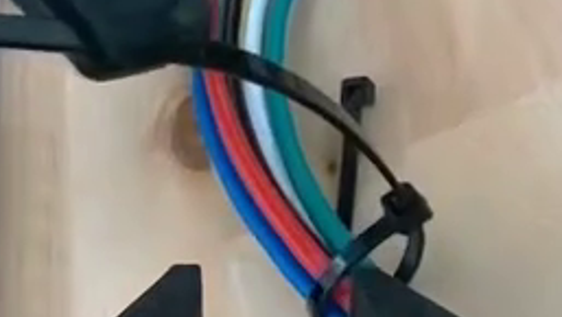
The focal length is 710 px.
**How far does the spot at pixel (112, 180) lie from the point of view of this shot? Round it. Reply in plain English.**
Its depth is about 7 inches.

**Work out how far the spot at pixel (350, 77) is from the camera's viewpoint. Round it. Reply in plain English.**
It's about 7 inches away.

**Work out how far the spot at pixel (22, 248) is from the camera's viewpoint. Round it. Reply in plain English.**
The camera is 8 inches from the spot at pixel (22, 248).

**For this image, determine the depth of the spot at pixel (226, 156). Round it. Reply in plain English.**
6 inches from the camera.

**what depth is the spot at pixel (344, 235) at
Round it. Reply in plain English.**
I'd say 5 inches.

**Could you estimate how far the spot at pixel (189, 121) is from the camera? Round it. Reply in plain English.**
The camera is 7 inches from the spot at pixel (189, 121).

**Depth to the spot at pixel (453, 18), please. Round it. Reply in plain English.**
6 inches or so.

